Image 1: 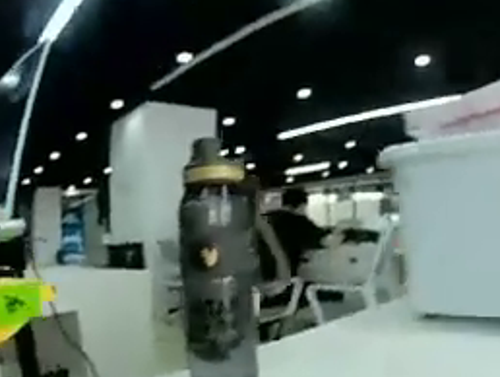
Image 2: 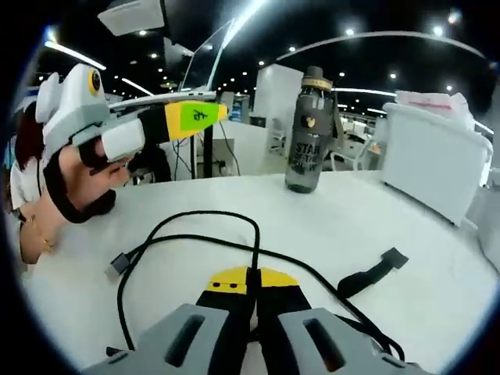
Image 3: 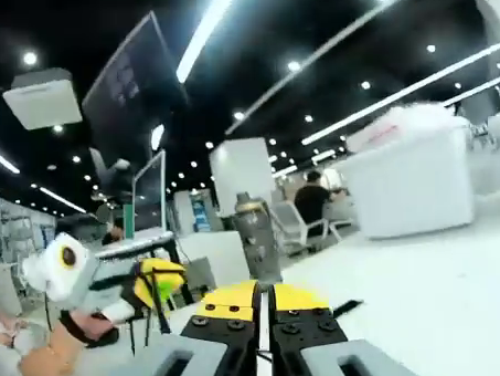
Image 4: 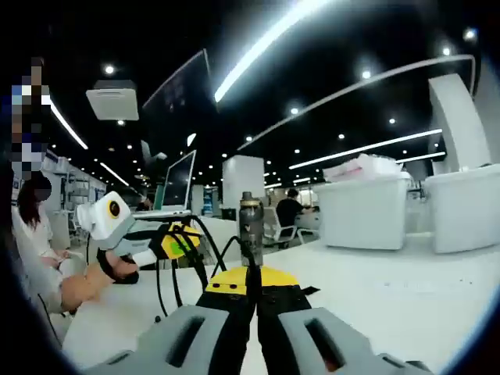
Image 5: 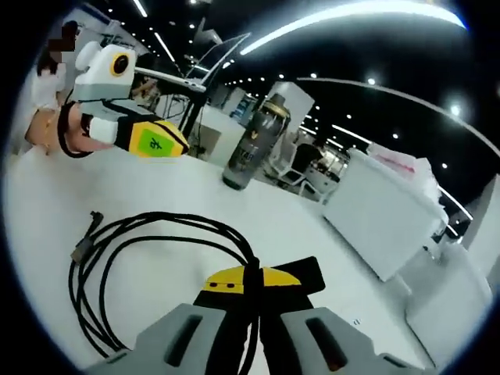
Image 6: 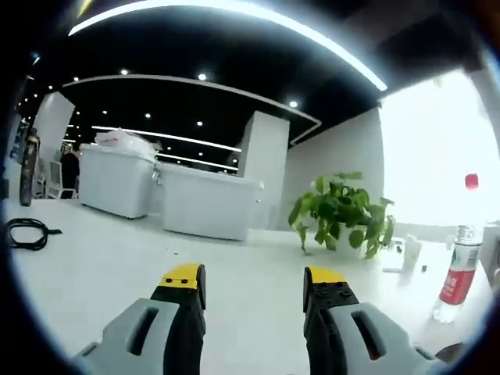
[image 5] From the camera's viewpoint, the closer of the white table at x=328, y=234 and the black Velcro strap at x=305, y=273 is the black Velcro strap.
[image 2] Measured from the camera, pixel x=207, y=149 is 2.0 ft away.
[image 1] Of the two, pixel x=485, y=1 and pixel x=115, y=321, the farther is pixel x=485, y=1.
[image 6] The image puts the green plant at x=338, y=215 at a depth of 1.6 ft.
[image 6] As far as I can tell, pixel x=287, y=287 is 0.9 ft from the camera.
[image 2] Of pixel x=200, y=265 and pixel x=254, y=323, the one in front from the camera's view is pixel x=254, y=323.
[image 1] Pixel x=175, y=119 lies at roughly 16.3 ft from the camera.
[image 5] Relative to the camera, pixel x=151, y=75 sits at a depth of 1.0 ft.
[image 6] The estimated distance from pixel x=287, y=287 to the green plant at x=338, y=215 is 1.0 ft.
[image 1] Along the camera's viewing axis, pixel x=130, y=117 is 15.9 ft out.
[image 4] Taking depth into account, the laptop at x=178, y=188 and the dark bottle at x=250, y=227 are 1.2 ft apart.
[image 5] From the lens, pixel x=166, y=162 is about 1.0 ft away.
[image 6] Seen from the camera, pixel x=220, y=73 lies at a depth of 7.4 ft.
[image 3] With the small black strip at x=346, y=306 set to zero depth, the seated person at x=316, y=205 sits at 8.1 ft.
